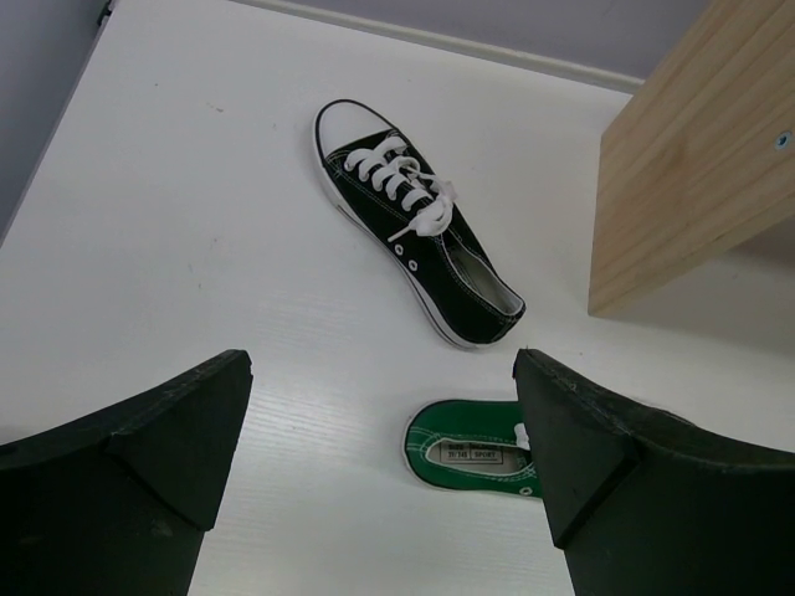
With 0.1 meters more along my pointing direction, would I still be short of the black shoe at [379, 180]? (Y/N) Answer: Y
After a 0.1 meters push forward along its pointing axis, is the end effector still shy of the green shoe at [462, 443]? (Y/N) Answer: N
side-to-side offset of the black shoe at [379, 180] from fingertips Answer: 0.010 meters to the left
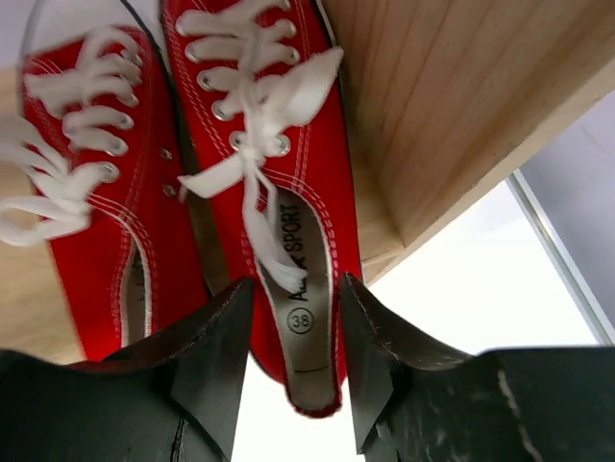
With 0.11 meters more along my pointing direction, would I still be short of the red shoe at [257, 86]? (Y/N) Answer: N
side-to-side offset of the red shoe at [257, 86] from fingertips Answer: 0.017 meters to the left
